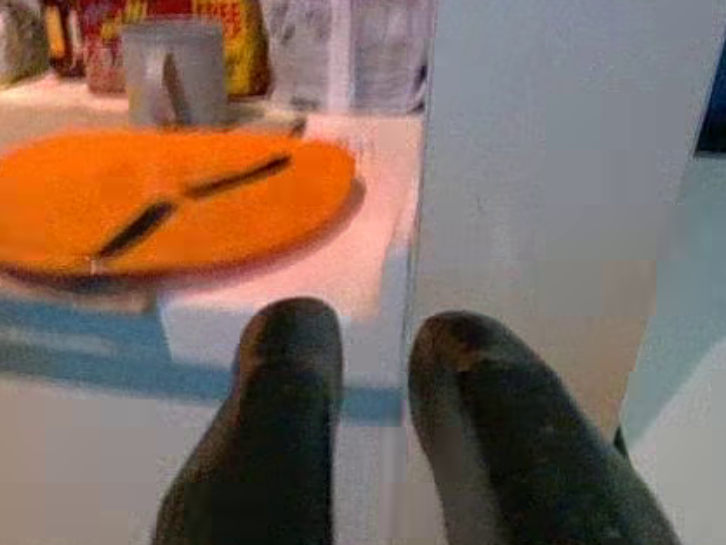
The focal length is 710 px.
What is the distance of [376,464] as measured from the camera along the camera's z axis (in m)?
0.37

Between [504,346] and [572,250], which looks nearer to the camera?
[504,346]

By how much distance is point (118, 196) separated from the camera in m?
0.42

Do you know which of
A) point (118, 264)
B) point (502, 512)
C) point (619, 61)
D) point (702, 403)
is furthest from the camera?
point (702, 403)

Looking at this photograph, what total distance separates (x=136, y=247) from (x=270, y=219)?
0.07 m

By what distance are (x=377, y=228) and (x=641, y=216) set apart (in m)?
0.16

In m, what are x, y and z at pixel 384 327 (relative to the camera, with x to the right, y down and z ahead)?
(0.009, 0.024, 0.316)

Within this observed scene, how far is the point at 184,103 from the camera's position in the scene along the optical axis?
0.53 m

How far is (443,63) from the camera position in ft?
0.85

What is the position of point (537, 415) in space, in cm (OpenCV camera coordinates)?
(1.7, 1.4, 7.1)

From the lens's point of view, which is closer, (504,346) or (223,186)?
(504,346)

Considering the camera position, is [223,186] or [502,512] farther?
[223,186]

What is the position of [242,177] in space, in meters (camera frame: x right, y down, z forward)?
(-0.079, -0.062, 0.455)

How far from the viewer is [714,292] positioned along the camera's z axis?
516mm

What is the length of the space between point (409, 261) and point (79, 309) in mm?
162

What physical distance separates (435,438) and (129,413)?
12.91 inches

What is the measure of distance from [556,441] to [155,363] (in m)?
0.32

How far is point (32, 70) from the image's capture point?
0.75 meters

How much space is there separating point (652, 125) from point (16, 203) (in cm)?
33.8

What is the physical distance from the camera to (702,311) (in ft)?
1.61

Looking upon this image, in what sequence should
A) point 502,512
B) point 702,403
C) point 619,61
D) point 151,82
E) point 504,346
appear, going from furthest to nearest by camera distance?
point 151,82 > point 702,403 > point 619,61 > point 504,346 > point 502,512

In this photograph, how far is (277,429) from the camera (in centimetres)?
6.7

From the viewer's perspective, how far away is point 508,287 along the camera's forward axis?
295mm
